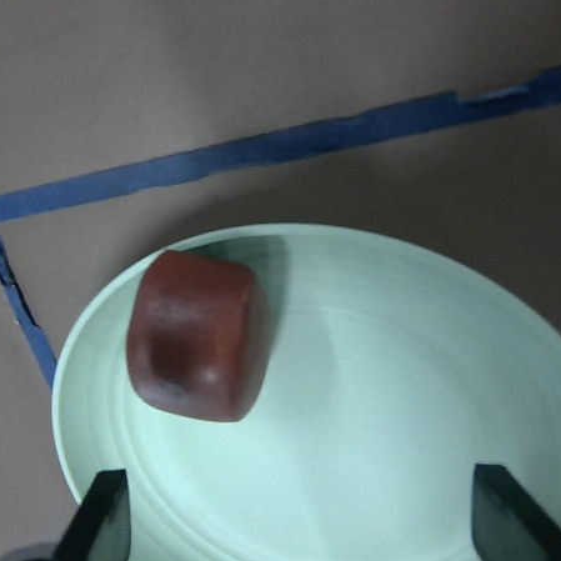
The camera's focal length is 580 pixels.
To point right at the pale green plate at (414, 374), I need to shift 4 cm right and 2 cm up.
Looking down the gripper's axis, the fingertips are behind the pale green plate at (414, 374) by 4 cm.
